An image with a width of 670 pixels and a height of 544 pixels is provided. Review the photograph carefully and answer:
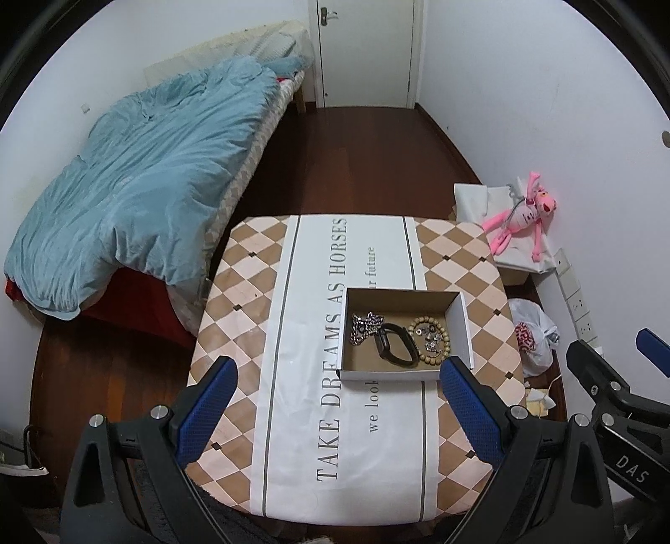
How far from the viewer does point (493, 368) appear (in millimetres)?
355

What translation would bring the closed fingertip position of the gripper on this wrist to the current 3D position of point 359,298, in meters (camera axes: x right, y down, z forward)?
(0.035, -0.014, 0.256)

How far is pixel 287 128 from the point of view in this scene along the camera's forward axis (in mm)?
1779

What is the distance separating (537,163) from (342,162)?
43.18 inches

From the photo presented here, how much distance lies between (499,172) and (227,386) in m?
1.379

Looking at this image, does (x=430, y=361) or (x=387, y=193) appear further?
(x=387, y=193)

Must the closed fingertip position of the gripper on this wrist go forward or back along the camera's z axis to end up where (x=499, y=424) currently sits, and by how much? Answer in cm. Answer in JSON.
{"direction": "back", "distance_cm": 6.9}

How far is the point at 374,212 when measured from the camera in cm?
120.1

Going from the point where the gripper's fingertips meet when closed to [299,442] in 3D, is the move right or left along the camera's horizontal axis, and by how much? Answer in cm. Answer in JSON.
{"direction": "left", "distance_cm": 5.3}

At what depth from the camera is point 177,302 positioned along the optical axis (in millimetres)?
493

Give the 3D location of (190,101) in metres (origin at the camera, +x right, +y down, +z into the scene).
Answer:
(-0.870, -1.089, 1.048)

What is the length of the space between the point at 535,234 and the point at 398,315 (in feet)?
2.540

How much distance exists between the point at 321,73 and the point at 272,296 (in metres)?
2.268

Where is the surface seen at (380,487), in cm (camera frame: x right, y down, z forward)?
(6.1, 28.4, 27.3)

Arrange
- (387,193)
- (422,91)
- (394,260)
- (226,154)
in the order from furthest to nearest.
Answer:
(422,91) > (387,193) > (226,154) > (394,260)

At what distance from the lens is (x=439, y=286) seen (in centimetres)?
44.2

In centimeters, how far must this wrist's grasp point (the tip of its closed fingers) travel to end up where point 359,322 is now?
28.1

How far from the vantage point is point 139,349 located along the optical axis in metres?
0.844

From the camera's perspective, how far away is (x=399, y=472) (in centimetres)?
28.5

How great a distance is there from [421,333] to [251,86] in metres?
1.251

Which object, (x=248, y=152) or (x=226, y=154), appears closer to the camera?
(x=226, y=154)

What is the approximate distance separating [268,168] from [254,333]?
133.9 centimetres

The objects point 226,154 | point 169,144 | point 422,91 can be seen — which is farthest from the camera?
point 422,91

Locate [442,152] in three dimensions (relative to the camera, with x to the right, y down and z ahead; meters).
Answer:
(0.749, -0.931, 1.535)

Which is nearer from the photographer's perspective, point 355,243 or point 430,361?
point 430,361

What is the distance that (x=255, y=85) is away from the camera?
905 millimetres

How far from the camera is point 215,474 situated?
0.913 ft
